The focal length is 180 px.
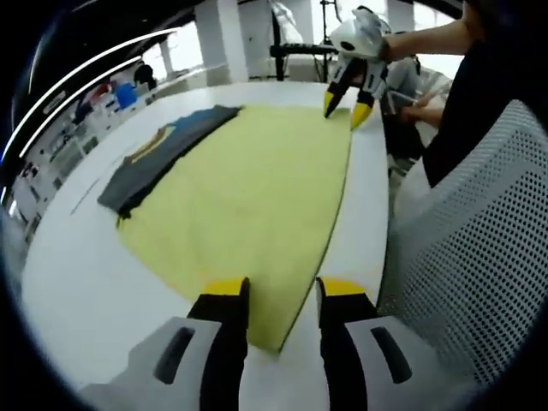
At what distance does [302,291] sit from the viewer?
0.384 ft

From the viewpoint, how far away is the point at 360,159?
0.689 feet

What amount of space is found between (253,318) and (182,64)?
248.54 inches

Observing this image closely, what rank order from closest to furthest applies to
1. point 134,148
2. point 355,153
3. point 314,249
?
point 314,249 → point 355,153 → point 134,148

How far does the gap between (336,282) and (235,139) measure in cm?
24.4

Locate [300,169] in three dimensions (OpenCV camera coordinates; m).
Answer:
(0.022, -0.035, 0.202)

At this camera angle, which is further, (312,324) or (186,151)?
(186,151)

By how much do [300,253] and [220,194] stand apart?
10.5cm

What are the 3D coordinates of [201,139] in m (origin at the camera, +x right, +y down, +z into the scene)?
(-0.139, -0.107, 0.283)

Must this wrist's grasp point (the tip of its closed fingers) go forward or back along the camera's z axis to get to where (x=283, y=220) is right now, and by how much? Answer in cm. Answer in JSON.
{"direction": "forward", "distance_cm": 3.5}

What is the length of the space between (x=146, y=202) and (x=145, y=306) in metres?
0.136

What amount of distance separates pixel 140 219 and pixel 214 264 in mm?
125

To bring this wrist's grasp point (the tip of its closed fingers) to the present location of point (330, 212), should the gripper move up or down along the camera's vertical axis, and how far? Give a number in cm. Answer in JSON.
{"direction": "up", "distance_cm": 4.0}

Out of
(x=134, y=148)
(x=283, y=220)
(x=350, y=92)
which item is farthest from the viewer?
(x=350, y=92)

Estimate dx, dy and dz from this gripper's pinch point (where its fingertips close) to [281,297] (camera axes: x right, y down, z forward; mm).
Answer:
(2, 17, -9)

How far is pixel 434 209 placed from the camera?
10.6 centimetres

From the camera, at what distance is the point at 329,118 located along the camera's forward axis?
0.967 feet

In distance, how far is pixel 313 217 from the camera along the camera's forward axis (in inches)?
6.27

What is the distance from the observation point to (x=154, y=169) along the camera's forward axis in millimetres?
230

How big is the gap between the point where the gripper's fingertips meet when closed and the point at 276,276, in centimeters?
0.6

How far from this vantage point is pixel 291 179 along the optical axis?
0.194 m

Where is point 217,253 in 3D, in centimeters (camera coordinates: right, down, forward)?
(-5.4, 4.3, 14.2)

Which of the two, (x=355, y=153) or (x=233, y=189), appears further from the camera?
(x=355, y=153)

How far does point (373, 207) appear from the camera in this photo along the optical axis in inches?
6.33

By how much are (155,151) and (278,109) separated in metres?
0.261

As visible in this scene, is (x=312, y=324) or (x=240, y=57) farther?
(x=240, y=57)

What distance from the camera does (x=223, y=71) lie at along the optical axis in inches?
122.87
